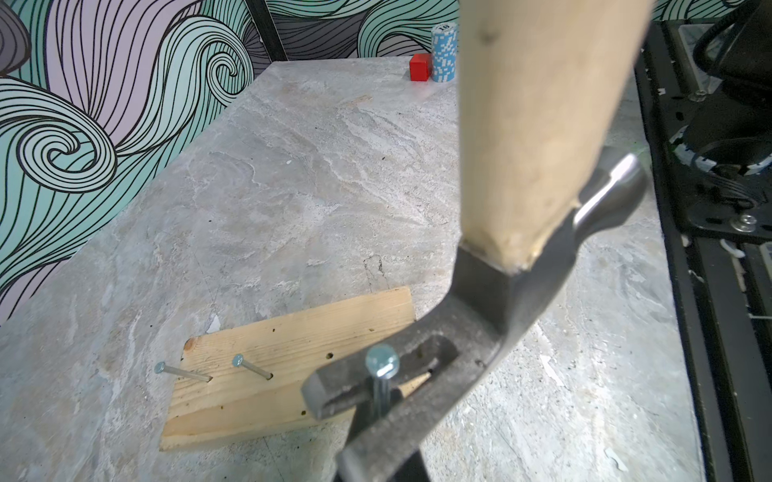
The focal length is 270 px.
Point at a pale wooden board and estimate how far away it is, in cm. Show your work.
Position in the image: (292, 346)
Edges: (272, 318), (299, 428)
Span in the image = √((299 - 272)² + (428 - 318)²) = 113 px
True span ≈ 8.4 cm
Depth = focal length · true span / span in the image = 270 · 8.4 / 113 = 20.1 cm
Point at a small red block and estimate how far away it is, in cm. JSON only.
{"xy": [419, 66], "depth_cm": 46.5}
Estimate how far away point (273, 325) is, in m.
0.232
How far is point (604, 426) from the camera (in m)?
0.186
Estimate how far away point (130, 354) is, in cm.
29.2
